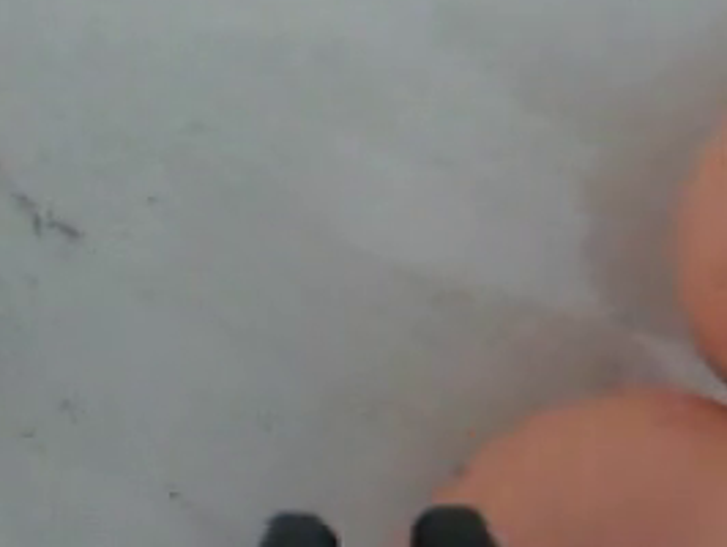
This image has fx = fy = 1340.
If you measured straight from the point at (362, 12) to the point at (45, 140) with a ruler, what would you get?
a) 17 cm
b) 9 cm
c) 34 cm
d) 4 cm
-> d)
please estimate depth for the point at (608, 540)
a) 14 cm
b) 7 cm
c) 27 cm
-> a)
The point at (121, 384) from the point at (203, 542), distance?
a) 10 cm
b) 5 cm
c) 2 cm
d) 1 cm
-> c)
